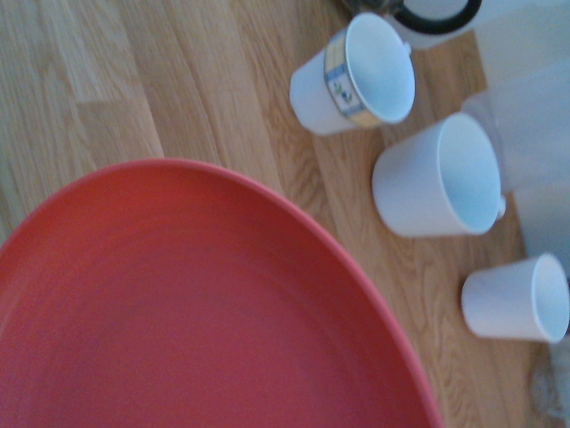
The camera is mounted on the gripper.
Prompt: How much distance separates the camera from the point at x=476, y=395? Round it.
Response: 64 cm.

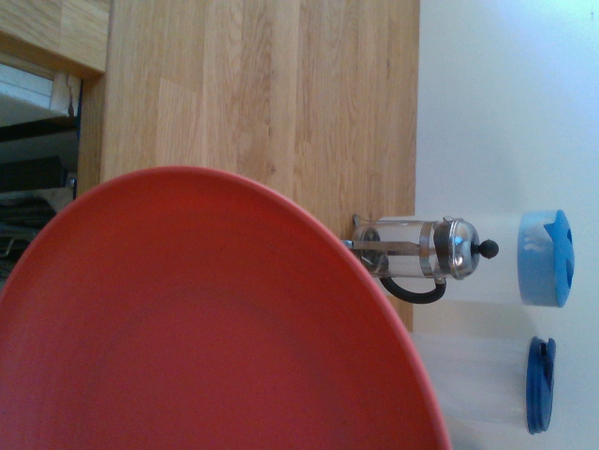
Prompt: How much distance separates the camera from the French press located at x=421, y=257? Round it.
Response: 67 cm.

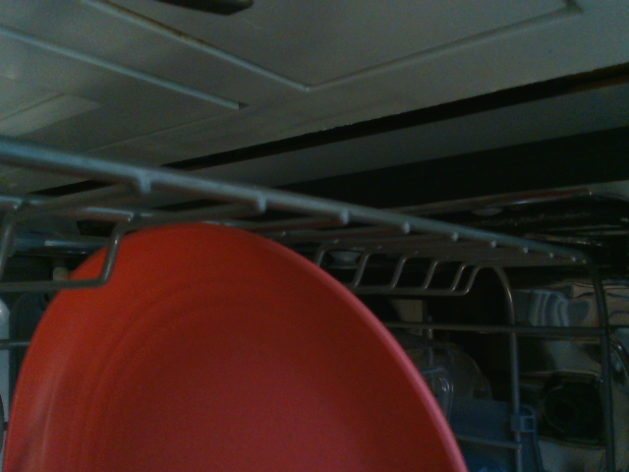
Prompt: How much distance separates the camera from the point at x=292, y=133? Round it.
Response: 37 cm.

